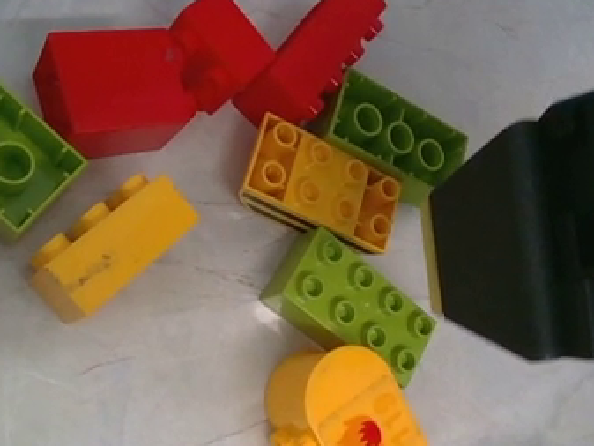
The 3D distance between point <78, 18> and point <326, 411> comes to 16.2 cm.
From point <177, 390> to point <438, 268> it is 10.2 cm.
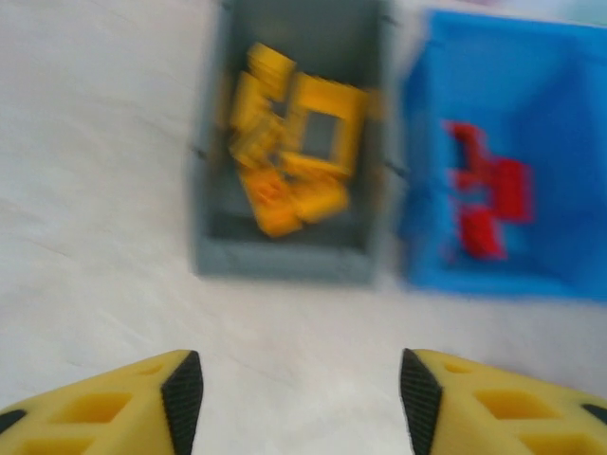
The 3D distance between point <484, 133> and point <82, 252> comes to 43.9 cm.
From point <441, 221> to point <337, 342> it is 15.1 cm.
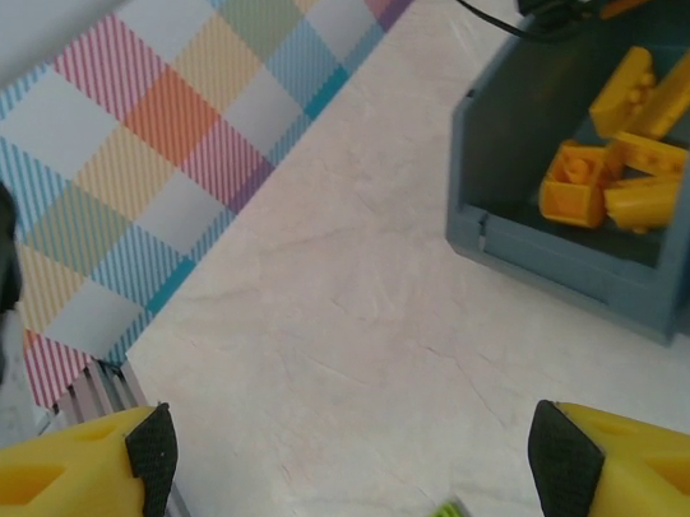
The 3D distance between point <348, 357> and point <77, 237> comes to 37.4 cm.
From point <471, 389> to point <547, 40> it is 24.7 cm.
